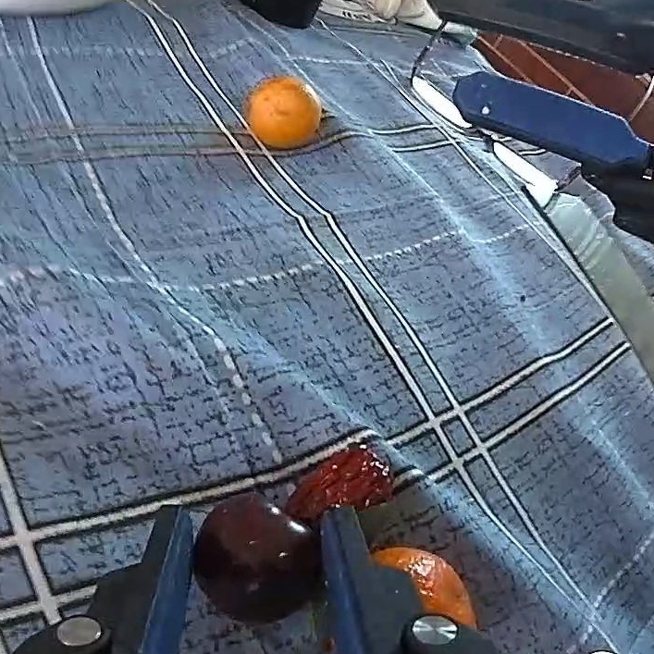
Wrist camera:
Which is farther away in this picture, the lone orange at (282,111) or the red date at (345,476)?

The lone orange is further away.

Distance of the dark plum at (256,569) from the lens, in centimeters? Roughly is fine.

11 cm.

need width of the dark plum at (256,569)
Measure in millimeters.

Approximately 29 mm.

